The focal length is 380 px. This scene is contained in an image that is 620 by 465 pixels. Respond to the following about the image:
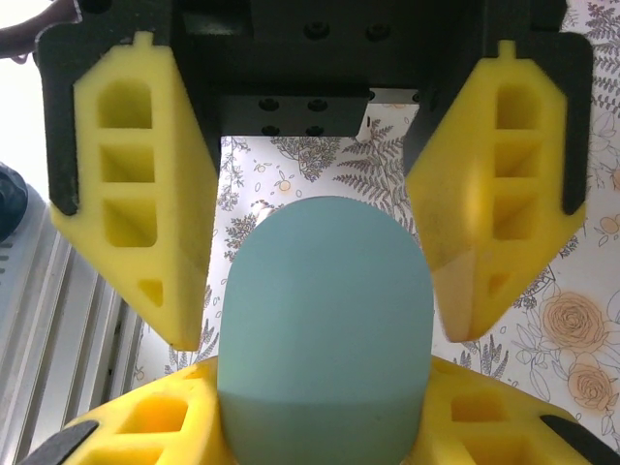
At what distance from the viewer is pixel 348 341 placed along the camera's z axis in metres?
0.07

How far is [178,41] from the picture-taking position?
80 millimetres

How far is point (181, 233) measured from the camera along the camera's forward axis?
7.9cm

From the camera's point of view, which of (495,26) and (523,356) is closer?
(495,26)

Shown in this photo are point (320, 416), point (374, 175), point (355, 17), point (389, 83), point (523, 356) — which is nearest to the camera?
point (320, 416)

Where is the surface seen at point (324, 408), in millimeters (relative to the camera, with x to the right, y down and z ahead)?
(2, 31, 67)

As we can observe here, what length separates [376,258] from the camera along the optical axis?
2.71 inches

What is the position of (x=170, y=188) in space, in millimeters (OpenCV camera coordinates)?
(-29, -9, 76)

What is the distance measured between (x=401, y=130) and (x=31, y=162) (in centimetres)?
33.3

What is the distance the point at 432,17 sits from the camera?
0.09m

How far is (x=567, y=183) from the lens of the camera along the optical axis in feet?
0.26

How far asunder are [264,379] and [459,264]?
0.169 feet

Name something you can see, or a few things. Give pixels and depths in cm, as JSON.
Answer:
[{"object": "light-blue case", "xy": [325, 321], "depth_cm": 6.8}]

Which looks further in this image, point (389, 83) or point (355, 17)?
point (389, 83)

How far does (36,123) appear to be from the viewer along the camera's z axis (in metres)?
0.36

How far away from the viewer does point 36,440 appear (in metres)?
0.27

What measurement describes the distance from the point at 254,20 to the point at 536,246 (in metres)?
0.08

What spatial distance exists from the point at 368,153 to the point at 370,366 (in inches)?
10.26
